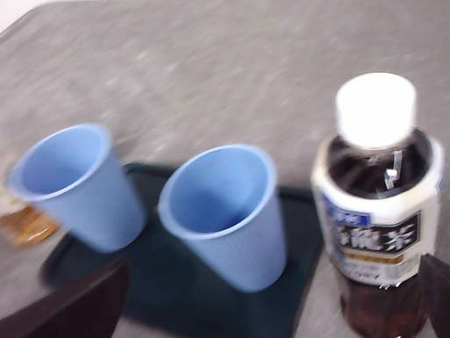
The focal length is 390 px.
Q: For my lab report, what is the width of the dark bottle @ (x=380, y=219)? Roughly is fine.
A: about 6cm
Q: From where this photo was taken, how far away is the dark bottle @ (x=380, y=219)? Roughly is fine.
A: about 18cm
